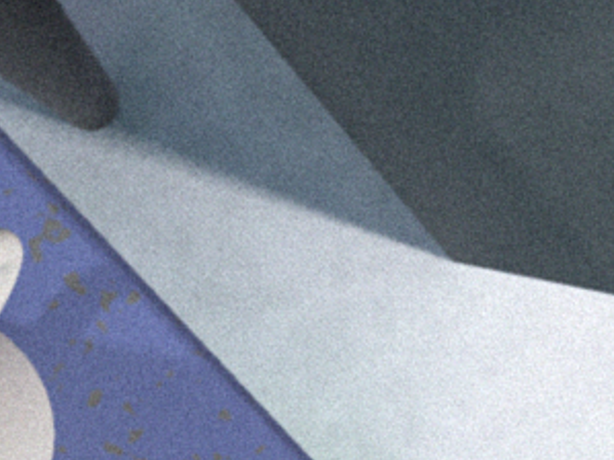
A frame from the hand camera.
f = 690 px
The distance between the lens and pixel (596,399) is 119.9 cm.
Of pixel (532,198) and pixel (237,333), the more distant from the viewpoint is pixel (237,333).
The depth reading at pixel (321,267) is 111.9 cm.
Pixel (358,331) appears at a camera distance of 113.1 cm.
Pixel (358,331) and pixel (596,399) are 43.6 cm apart.
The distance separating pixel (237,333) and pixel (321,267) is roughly 17.2 cm.
